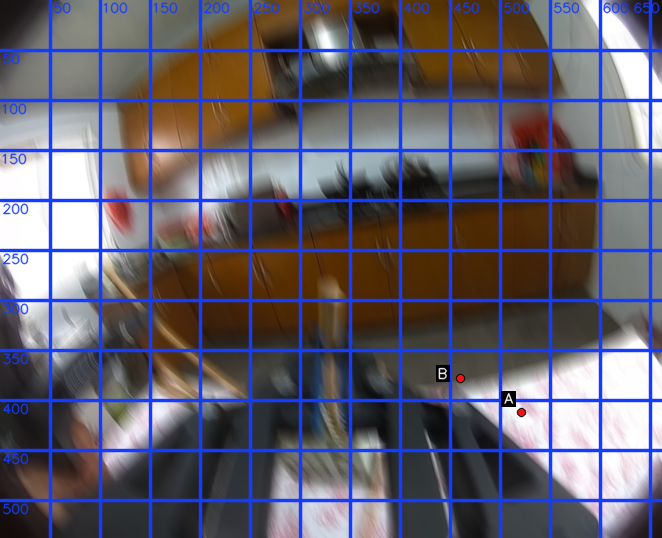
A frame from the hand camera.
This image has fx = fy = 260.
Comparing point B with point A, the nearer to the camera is point A.
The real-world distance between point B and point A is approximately 0.9 meters.
